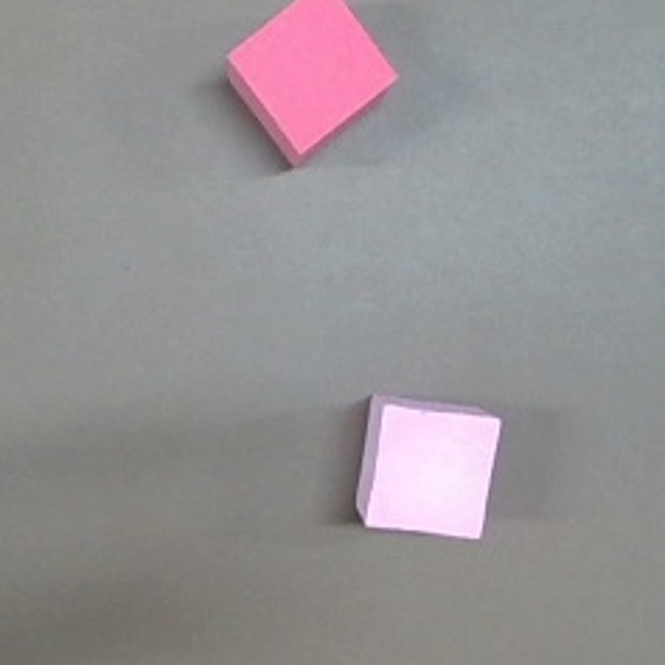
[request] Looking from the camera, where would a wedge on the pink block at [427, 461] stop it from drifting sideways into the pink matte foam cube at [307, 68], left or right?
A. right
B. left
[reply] B
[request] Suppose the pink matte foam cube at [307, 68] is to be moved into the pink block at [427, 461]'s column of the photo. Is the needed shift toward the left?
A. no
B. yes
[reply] A
